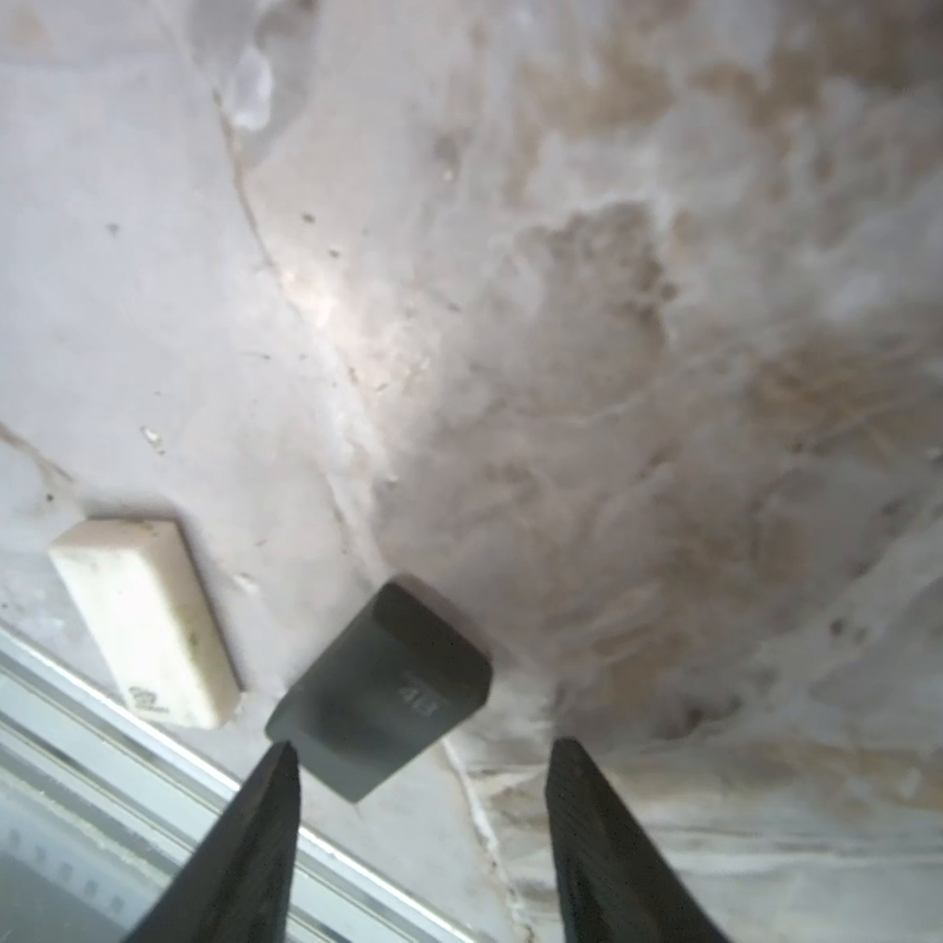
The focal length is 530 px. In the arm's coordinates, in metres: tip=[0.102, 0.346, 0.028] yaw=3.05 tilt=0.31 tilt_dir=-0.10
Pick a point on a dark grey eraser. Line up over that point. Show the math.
Dark grey eraser: at (381, 695)
Spot straight below the gripper: (435, 751)
Error right in the image ≈ -0.010 m
Error up in the image ≈ 0.010 m
Image right, in the arm's axes = (cos(yaw), sin(yaw)) = (cos(3.05), sin(3.05)) = (-0.996, 0.091)
Image up, in the arm's axes = (-sin(yaw), cos(yaw)) = (-0.091, -0.996)
Move = error right * image right + error up * image up = -0.010 * (-0.996, 0.091) + 0.010 * (-0.091, -0.996) = (0.009, -0.011) m
New position = tip + move = (0.102, 0.346) + (0.009, -0.011) = (0.111, 0.335) m
Length of the move = sqrt(0.009^2 + (-0.011)^2) = 0.014 m
Lined up before the move (within 0.02 m)? 0.014 < 0.02, so yes
